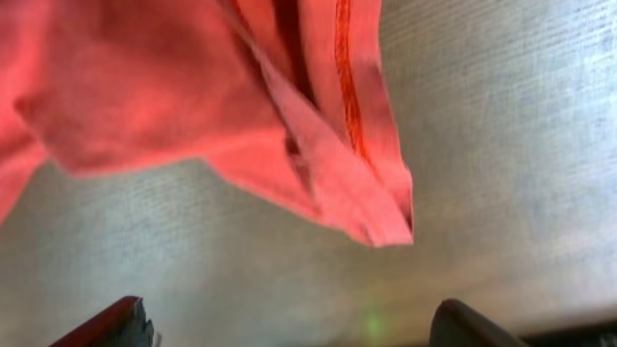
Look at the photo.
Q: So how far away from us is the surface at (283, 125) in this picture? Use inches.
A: around 7 inches
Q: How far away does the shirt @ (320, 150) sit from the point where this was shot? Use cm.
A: around 16 centimetres
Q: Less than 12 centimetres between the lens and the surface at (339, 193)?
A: no
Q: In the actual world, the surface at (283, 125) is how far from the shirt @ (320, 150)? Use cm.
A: around 2 centimetres
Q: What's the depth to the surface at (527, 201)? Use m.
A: around 0.21 metres
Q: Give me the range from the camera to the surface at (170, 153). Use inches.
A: around 6 inches
